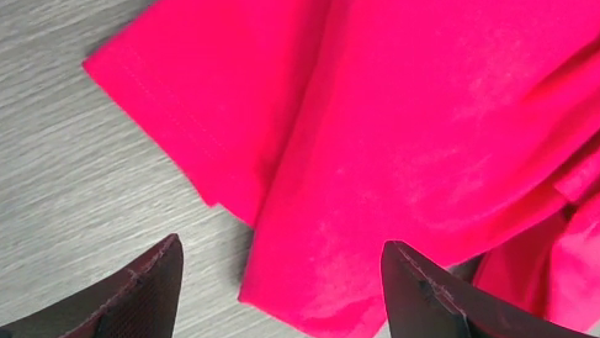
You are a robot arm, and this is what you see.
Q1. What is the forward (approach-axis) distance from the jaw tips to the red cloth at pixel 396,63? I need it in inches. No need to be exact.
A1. About 4 inches, forward only.

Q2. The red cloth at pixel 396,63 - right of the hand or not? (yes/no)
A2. yes

